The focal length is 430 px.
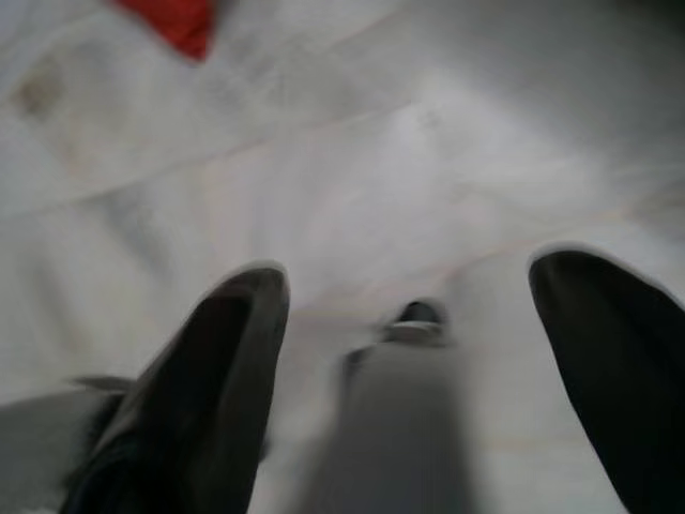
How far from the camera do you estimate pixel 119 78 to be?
2.637ft

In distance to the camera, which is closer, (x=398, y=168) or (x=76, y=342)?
(x=398, y=168)

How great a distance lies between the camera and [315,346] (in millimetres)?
665

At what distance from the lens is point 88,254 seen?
0.824 meters

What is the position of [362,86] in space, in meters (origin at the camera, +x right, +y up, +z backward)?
(0.032, 0.245, -0.641)

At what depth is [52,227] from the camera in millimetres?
837

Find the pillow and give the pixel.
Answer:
(172,18)

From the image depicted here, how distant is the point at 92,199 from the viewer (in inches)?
32.25

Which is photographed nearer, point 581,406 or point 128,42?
point 581,406

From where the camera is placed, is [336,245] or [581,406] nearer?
[581,406]

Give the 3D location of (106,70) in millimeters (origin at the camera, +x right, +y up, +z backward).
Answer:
(-437, 340, -811)

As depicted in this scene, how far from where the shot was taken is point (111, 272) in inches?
32.03

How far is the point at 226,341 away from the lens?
65mm

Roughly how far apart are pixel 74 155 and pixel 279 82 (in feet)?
1.473

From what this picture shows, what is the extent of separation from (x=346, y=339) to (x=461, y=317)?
17.3 cm

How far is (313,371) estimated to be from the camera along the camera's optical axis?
0.667 m

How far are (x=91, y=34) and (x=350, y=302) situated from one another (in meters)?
0.704

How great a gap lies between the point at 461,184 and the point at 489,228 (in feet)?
0.240
